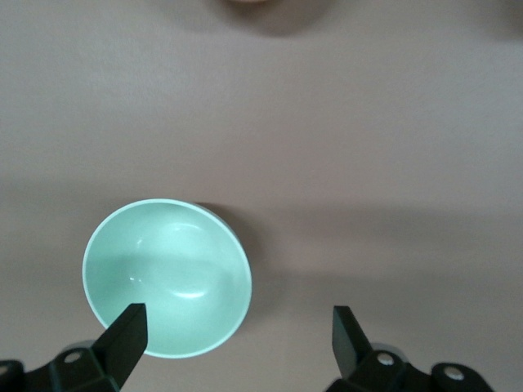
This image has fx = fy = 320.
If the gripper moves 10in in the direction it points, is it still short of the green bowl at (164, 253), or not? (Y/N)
N.

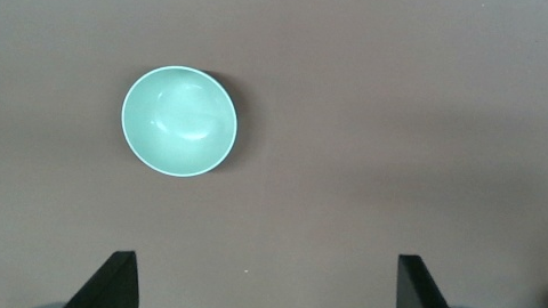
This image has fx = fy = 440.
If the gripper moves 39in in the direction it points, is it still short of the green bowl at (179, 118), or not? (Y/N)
N.

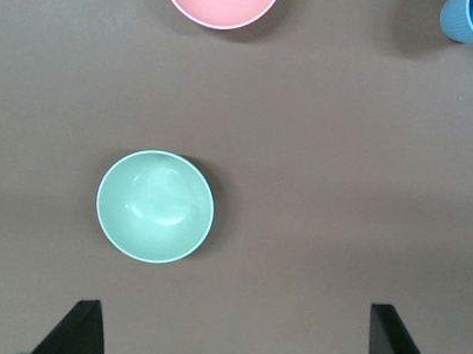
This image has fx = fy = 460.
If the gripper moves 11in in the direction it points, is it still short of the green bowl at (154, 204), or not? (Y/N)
Y.

